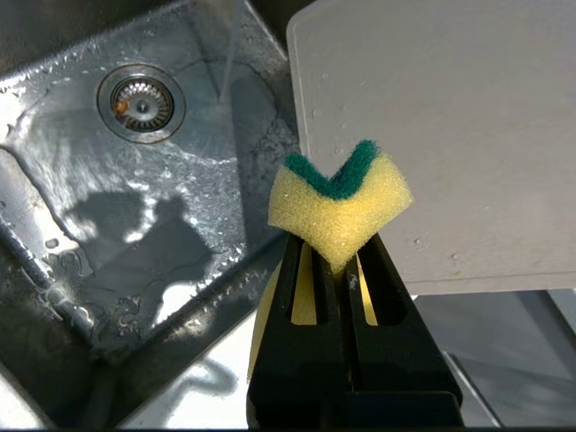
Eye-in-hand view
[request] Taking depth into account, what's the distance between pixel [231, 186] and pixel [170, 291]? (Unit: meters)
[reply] About 0.178 meters apart.
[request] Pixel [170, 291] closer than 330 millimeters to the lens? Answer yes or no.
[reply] No.
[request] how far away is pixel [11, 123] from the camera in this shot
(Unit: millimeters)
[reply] 515 millimeters or so.
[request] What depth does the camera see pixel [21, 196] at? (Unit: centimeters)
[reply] 49.9 centimeters.
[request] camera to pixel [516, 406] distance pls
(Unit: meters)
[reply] The depth is 0.791 meters.
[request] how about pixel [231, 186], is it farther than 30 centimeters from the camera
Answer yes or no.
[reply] Yes.
